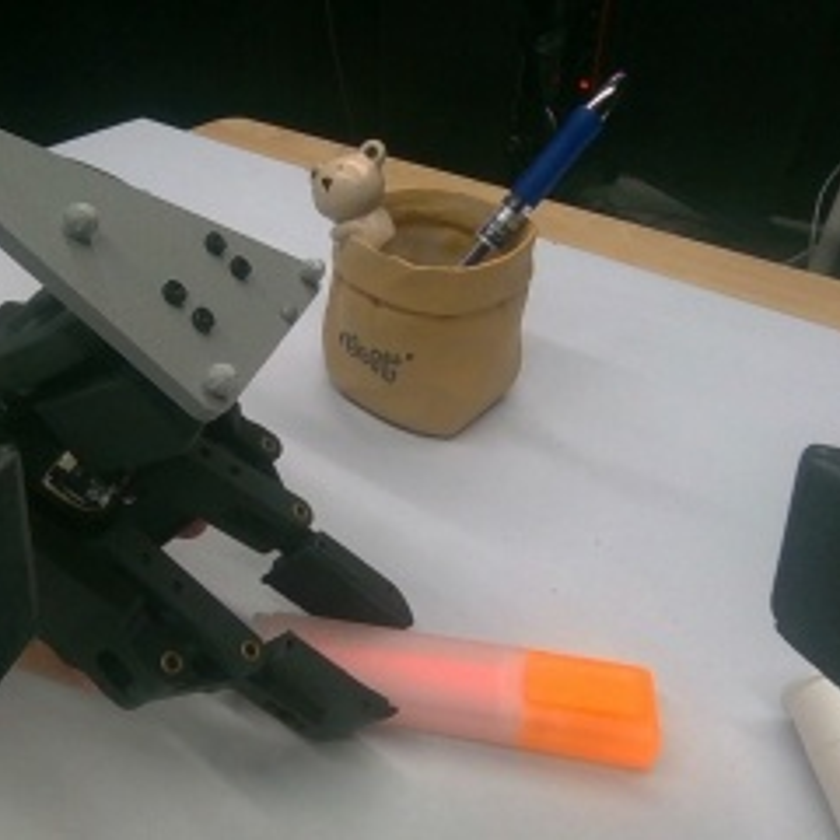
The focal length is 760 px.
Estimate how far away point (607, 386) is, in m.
0.337
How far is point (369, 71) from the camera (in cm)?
149.2
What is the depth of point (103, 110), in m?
1.184
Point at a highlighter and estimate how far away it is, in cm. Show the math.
Pixel: (537, 701)
Endpoints: (449, 732), (465, 643)
Apparent span = sqrt((465 - 449)^2 + (732 - 643)^2) = 90 px
Physical span: about 2.4 cm
Distance = focal length * physical span / apparent span = 760 * 2.4 / 90 = 20.3 cm
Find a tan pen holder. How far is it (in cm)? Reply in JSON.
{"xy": [425, 316], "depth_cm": 27.6}
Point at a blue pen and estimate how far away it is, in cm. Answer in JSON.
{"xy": [579, 131], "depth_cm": 27.5}
